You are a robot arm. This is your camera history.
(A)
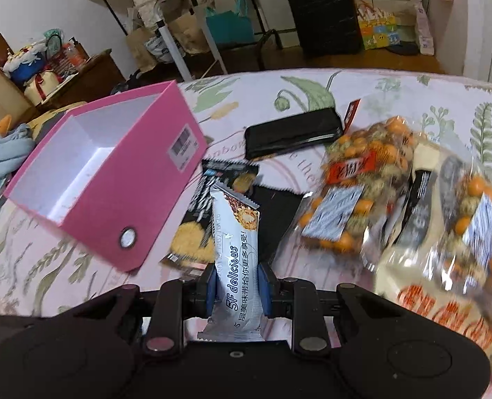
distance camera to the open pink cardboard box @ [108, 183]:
20.7 centimetres
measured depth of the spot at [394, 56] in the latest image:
112.4 centimetres
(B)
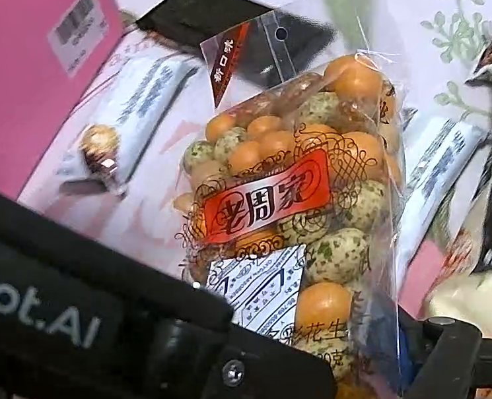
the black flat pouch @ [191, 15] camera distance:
29.9 centimetres
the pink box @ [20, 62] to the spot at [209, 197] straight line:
15.0 centimetres
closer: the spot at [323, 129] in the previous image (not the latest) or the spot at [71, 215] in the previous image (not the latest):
the spot at [71, 215] in the previous image (not the latest)
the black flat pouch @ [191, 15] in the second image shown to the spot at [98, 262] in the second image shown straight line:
27.6 centimetres
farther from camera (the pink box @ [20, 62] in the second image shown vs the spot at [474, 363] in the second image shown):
the pink box @ [20, 62] in the second image shown
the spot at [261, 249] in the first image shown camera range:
21.3 centimetres
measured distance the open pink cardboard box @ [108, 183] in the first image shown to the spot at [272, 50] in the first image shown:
161.3 centimetres
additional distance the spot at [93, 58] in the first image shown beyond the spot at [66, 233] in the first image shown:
83.5 centimetres
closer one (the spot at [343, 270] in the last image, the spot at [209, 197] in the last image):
the spot at [343, 270] in the last image
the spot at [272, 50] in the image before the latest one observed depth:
147.5 centimetres
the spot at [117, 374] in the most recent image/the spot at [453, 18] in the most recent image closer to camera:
the spot at [117, 374] in the most recent image
